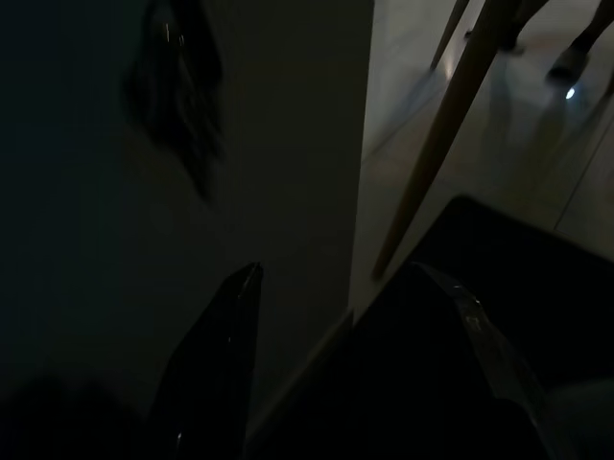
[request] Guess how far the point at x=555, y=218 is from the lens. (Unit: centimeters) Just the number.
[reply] 111.7
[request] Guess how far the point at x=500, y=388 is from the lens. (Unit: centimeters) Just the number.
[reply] 6.6
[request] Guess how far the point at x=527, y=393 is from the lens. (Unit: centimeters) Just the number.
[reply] 6.6
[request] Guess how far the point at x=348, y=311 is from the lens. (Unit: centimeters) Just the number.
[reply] 95.8
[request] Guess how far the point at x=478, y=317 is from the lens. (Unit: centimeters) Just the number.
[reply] 8.1
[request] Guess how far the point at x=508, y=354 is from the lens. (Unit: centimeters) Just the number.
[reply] 7.3
